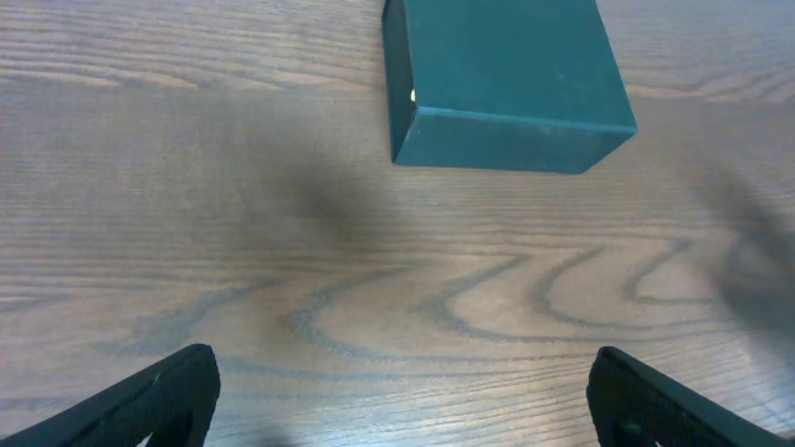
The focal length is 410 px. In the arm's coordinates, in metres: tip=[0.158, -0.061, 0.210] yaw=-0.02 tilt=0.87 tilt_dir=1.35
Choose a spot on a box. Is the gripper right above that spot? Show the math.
Box: pixel (509, 101)
Going straight down, the gripper lands at: (328, 382)
Offset right in the picture ≈ 0.121 m
Offset up in the picture ≈ 0.207 m
Picture right, in the arm's axes = (cos(yaw), sin(yaw)) = (cos(-0.02), sin(-0.02)) = (1.000, -0.020)
Picture up, in the arm's axes = (-sin(yaw), cos(yaw)) = (0.020, 1.000)
Move = offset right × picture right + offset up × picture up = 0.121 × (1.000, -0.020) + 0.207 × (0.020, 1.000) = (0.125, 0.205) m
Goal = tip + move = (0.158, -0.061) + (0.125, 0.205) = (0.283, 0.144) m
Length of the move = √(0.125² + 0.205²) = 0.240 m
Lined up (within 0.02 m)? 0.240 ≥ 0.02, so no
